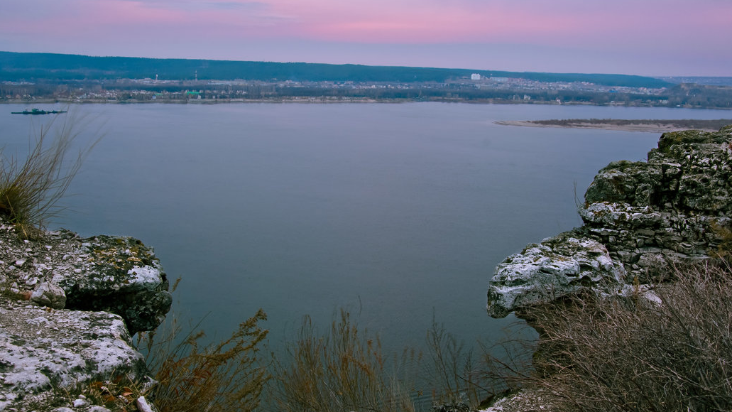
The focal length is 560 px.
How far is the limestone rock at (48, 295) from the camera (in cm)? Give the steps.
Endpoints: (32, 291), (64, 306)
Physical size ~ 21.7 cm
Size in the image = sqrt((64 - 32)**2 + (306 - 291)**2) = 35 px
Distance from the camera = focal length * physical size / size in the image = 560 * 21.7 / 35 = 347.2 cm
